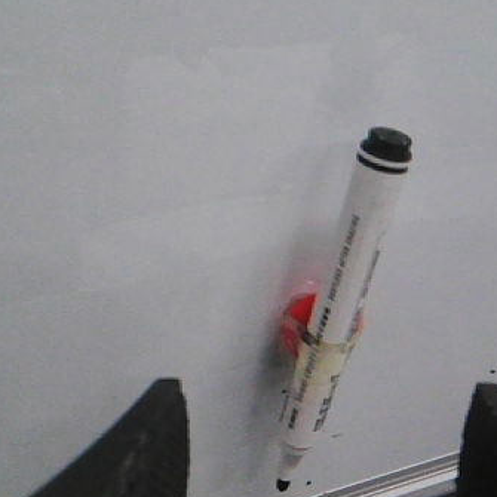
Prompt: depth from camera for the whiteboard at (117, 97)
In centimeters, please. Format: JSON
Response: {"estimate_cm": 19.0}

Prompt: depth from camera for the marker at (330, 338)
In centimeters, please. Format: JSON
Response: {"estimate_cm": 22.5}

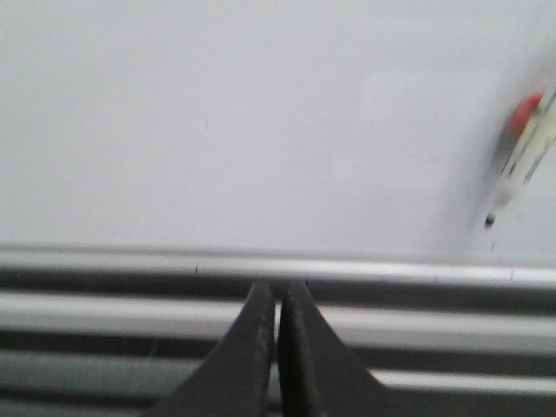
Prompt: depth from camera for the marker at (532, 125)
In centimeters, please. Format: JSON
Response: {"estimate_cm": 22.8}

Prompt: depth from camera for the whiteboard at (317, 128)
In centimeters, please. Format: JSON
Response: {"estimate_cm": 25.6}

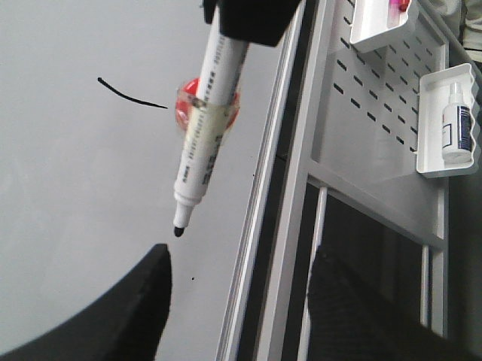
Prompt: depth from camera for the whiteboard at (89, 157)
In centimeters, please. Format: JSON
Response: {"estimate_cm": 27.1}

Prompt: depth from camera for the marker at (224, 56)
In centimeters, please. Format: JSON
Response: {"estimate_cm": 12.9}

